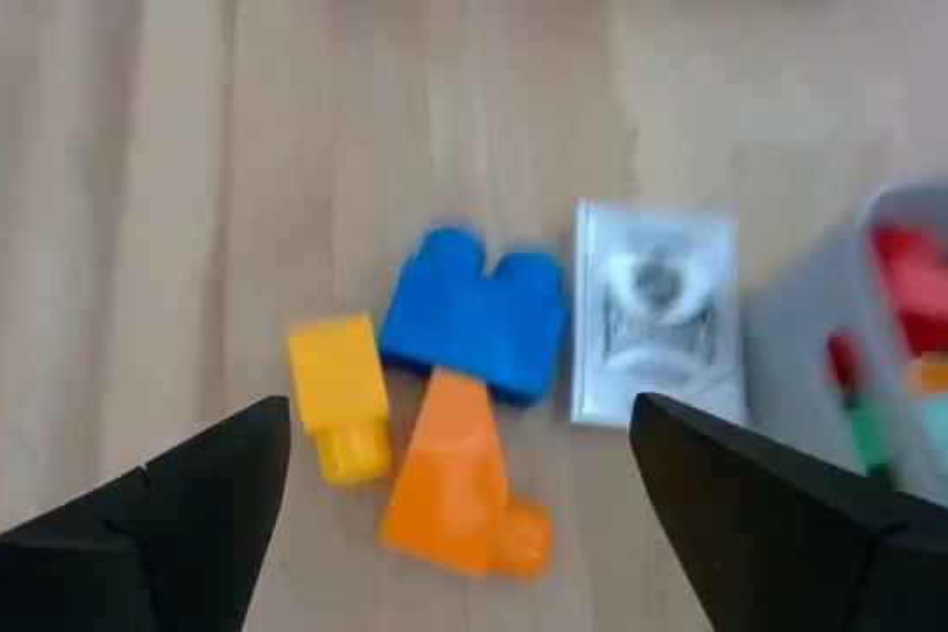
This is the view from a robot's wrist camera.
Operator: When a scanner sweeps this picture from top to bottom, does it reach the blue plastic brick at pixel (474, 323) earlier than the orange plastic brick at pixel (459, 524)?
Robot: yes
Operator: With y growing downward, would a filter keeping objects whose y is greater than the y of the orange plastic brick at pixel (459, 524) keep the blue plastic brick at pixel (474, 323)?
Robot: no
